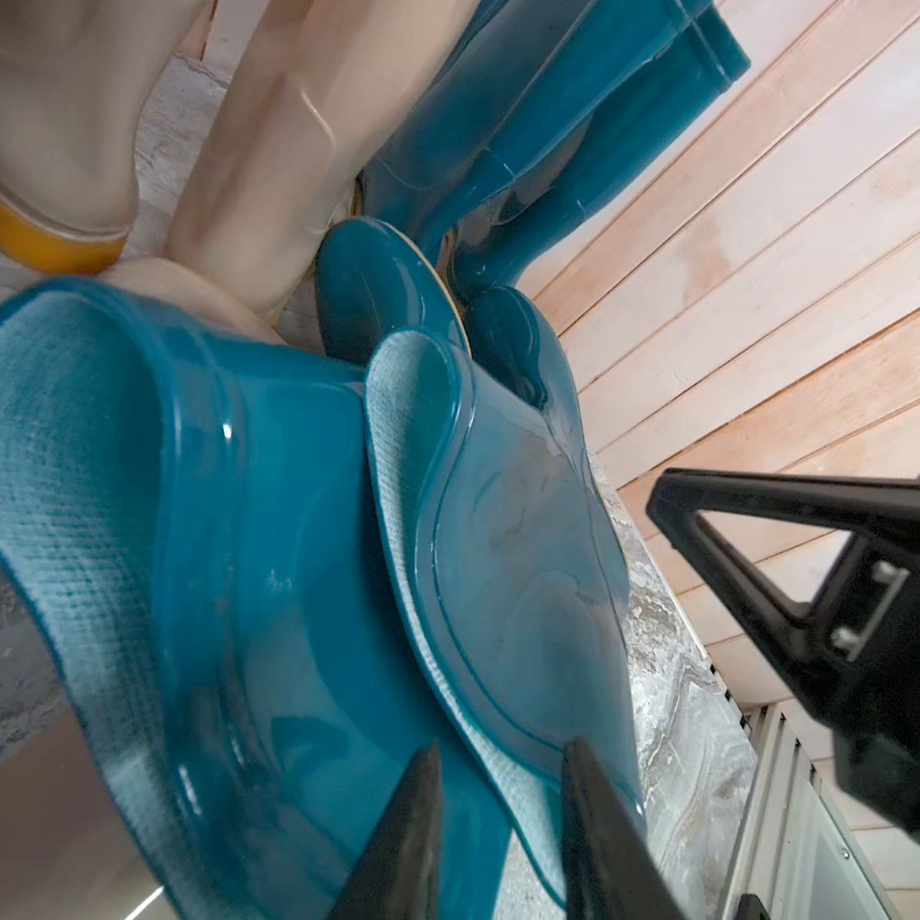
[request] With respect to the gripper, is the beige boot at (43, 78) located on the left or on the right?
[reply] To center on the beige boot at (43, 78), the arm must translate left.
[request] Figure out if the end effector must move up or down in its own image frame to point at the beige boot at (43, 78).
[reply] Aiming the end effector at the beige boot at (43, 78) requires, in the camera image, a move up.
[request] How far is the beige boot at (43, 78) in front of your fingers, counting only the direction they point? Round it.
[reply] The forward distance from the fingertips along the gripper's pointing direction to the beige boot at (43, 78) is 0.15 m.
